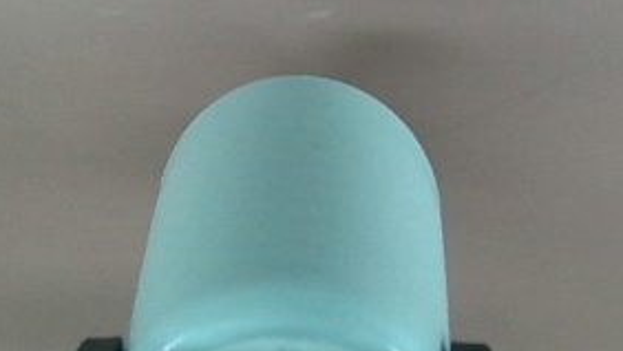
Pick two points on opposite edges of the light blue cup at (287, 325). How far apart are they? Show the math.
Real size ≈ 5.5 cm
Edges: (131, 325), (447, 325)
Apparent size = 447 − 131 = 316 px
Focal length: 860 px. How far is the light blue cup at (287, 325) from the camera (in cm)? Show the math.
Distance from the camera = focal length × real size / apparent size = 860 × 5.5 / 316 = 15.0 cm
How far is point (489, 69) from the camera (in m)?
0.361
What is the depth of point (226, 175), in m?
0.172
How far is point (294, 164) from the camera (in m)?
0.172
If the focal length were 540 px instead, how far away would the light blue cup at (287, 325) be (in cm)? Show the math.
Distance from the camera = focal length × real size / apparent size = 540 × 5.5 / 316 = 9.4 cm
